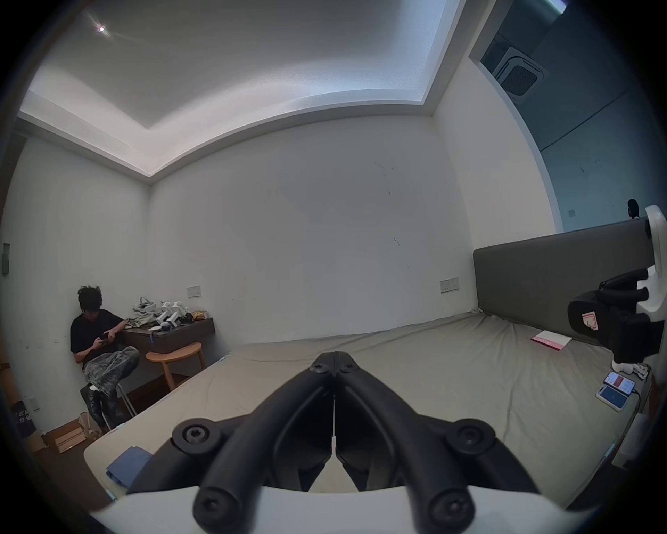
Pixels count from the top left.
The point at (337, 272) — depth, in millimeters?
~1453 mm
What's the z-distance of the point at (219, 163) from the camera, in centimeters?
~154.0 cm
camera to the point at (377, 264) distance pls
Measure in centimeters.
~143.7 cm
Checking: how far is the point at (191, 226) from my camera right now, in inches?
~60.7 in
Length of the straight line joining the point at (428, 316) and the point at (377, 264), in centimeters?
~58.6 cm
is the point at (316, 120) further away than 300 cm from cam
no
